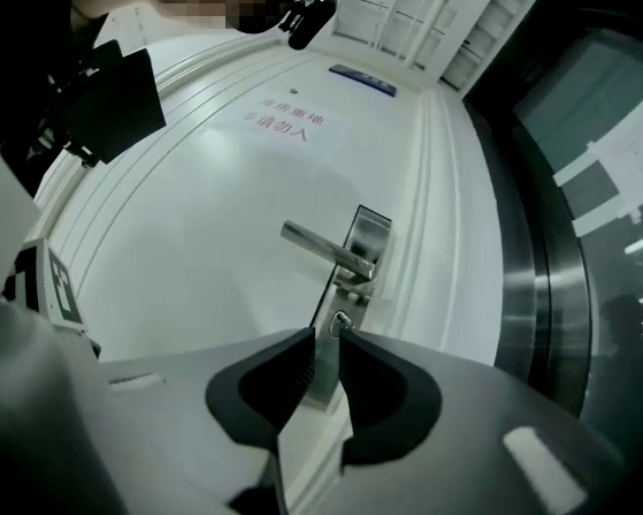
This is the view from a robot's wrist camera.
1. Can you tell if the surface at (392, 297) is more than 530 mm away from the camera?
No
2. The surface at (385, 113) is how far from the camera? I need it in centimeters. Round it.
Its depth is about 43 cm.
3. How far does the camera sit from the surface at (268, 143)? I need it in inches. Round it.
12 in or so.
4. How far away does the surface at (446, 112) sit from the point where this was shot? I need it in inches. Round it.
It's about 19 in away.
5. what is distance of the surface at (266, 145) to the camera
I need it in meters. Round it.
Roughly 0.31 m.
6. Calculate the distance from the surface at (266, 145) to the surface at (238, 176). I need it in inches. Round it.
4 in or so.
